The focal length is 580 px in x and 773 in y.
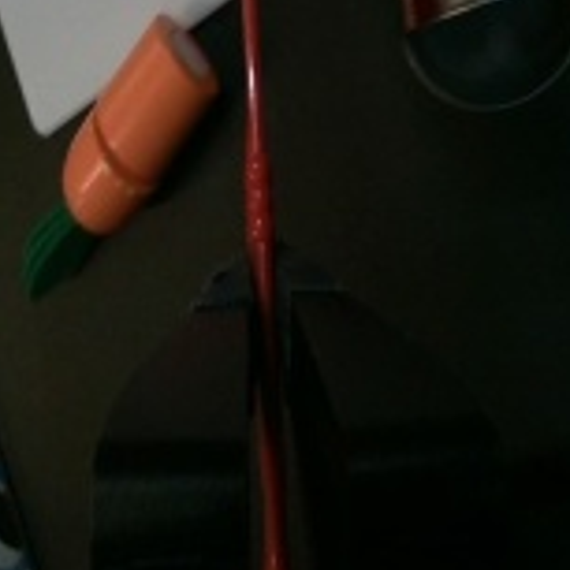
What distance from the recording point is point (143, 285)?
272 mm

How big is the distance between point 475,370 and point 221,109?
0.125 m

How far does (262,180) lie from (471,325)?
126 mm

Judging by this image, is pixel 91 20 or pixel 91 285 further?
pixel 91 285

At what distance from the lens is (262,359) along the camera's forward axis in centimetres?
12.3

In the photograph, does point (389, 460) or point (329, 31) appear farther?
point (329, 31)

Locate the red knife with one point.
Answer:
(258, 132)

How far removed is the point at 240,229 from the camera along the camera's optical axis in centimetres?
24.8

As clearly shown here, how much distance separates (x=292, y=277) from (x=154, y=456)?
0.181ft

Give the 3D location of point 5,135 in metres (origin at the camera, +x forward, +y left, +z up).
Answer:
(0.284, 0.143, 0.057)

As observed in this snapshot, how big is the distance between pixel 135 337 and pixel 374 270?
0.120 metres

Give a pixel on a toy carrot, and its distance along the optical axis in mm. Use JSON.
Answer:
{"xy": [135, 132], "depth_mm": 224}

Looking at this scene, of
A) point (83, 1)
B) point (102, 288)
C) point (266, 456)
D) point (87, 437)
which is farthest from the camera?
point (87, 437)

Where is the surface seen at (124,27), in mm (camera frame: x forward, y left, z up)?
(246, 71, 85)

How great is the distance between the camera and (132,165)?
230 millimetres

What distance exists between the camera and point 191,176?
0.821ft

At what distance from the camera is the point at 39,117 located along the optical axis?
0.273 meters

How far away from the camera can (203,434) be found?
7.6cm

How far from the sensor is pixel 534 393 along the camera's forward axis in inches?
8.66
